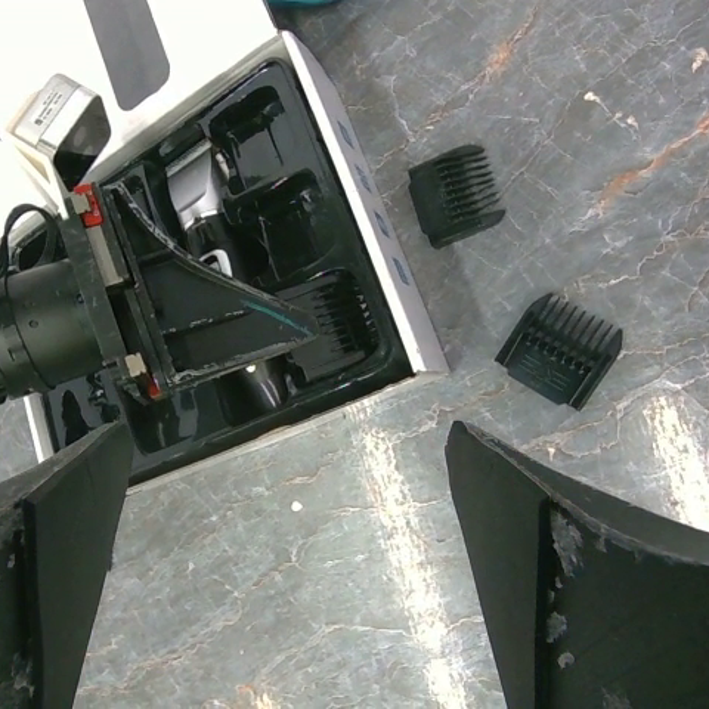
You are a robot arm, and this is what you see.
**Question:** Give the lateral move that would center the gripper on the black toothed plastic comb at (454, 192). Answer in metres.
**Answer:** Right 0.093 m.

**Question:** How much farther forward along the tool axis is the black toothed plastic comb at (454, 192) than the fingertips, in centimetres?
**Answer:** 19.9 cm.

